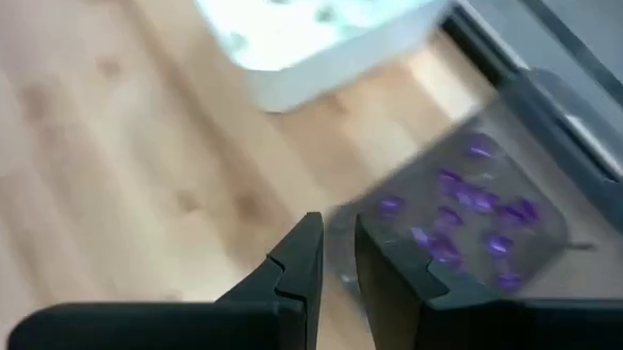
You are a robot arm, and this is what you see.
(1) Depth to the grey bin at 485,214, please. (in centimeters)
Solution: It's 27.1 cm away.
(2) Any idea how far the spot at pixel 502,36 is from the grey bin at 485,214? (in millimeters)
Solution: approx 170 mm
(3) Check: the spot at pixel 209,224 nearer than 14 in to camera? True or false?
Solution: True.
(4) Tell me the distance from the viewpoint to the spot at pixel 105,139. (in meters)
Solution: The spot at pixel 105,139 sits about 0.284 m away.
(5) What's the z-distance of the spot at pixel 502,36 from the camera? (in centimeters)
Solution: 31.5 cm.
